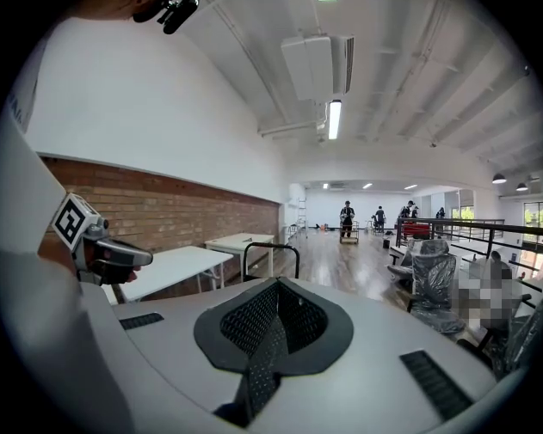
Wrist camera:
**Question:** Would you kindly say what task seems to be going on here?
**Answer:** It isn't clear from this view, though a handheld device with a square marker is being held up at the left.

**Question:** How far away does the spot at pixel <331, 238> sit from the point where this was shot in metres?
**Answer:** 5.07 meters

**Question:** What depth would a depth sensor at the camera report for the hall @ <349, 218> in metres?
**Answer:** 4.12 meters

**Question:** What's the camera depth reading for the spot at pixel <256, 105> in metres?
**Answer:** 1.96 meters

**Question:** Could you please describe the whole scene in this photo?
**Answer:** This is a wide fisheye view of a large, bright indoor space with white walls, a brick section on the left, and a wood-look floor. White tables stand along the brick wall, plastic-wrapped chairs sit by a dark railing on the right, and several people are in the background. In the foreground there is a pale surface with a dark, perforated V-shaped piece, and a device with a black-and-white square marker is at the left.

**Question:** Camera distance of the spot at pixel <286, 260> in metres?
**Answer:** 2.87 meters

